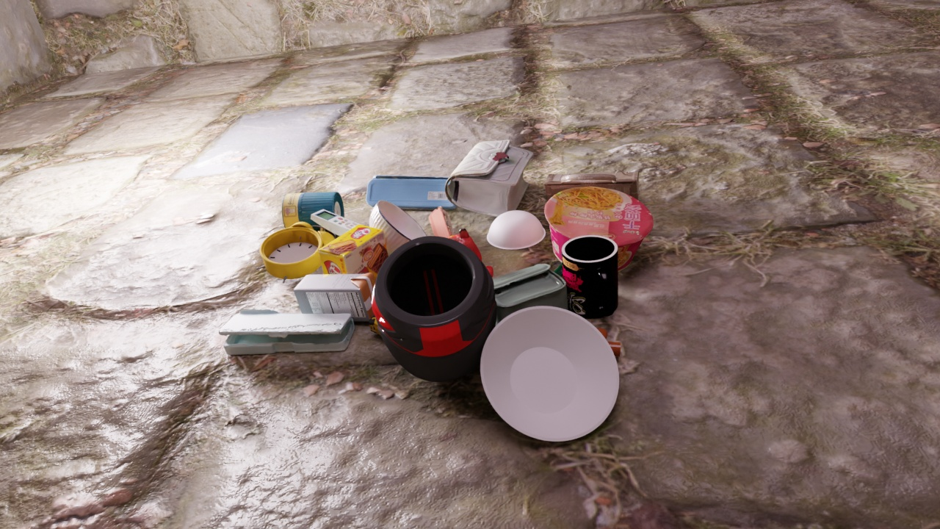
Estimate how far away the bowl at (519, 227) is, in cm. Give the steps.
Opposite edges: (487, 232), (545, 232)
Real span ≈ 10.9 cm
Span in pixels = 545 - 487 = 58 px
Focal length ≈ 670 px
Distance from the camera = focal length · real span / span in pixels = 670 · 10.9 / 58 = 125.9 cm
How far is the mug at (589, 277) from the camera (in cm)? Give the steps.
Opposite edges: (589, 235), (589, 319)
Real span ≈ 12.4 cm
Span in pixels = 319 - 235 = 84 px
Distance from the camera = focal length · real span / span in pixels = 670 · 12.4 / 84 = 98.9 cm
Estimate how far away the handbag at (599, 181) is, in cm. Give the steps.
Opposite edges: (544, 184), (638, 185)
Real span ≈ 17.4 cm
Span in pixels = √((638 - 544)² + (185 - 184)²) = 94 px
Distance from the camera = focal length · real span / span in pixels = 670 · 17.4 / 94 = 124.0 cm
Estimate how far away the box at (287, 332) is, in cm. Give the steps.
Opposite edges: (219, 332), (353, 332)
Real span ≈ 20.8 cm
Span in pixels = 353 - 219 = 134 px
Distance from the camera = focal length · real span / span in pixels = 670 · 20.8 / 134 = 104.0 cm
